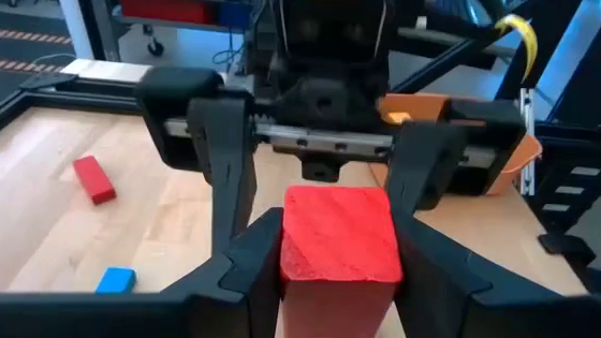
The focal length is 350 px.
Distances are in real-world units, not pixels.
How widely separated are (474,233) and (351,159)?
0.30m

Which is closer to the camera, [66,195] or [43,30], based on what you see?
[66,195]

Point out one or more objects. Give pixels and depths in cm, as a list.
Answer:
- red block (340,240): 8.7 cm

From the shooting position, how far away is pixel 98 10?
2.24 metres

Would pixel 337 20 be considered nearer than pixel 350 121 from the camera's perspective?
Yes

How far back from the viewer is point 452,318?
6.5 centimetres

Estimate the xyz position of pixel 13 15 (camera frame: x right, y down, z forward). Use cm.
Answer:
(-258.0, -137.9, 309.1)

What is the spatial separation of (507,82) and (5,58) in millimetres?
3154

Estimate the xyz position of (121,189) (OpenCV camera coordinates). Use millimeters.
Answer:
(-213, 24, 412)

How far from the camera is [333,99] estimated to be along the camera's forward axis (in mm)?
169

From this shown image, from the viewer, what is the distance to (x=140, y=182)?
16.66 inches

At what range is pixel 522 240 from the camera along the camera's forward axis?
41.0 cm

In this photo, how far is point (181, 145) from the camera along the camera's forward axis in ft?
0.66

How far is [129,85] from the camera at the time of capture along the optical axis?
0.59m

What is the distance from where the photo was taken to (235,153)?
0.507 ft

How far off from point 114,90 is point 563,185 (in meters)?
0.78

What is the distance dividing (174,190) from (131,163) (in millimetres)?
81

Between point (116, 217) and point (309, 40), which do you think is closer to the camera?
point (309, 40)
